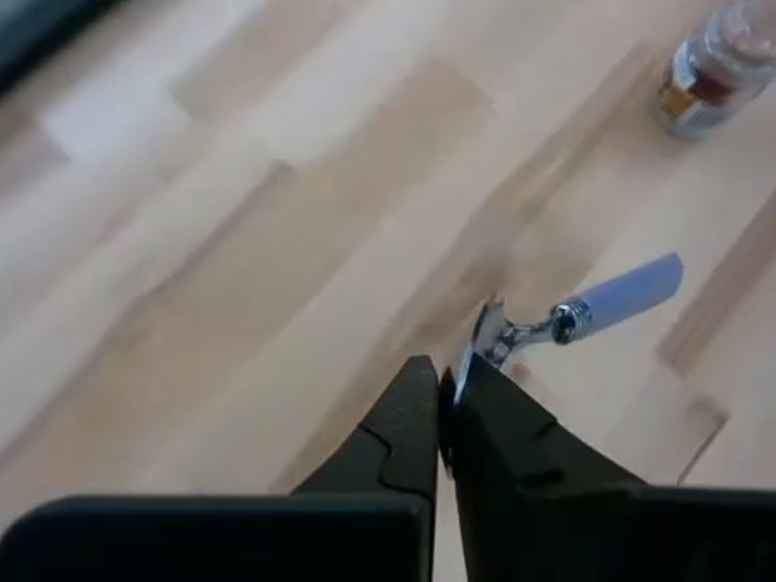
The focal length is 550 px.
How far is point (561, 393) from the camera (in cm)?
24.6
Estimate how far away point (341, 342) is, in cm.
25.0
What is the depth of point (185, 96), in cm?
27.8
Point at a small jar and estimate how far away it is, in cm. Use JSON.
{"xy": [735, 55], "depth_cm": 23.3}
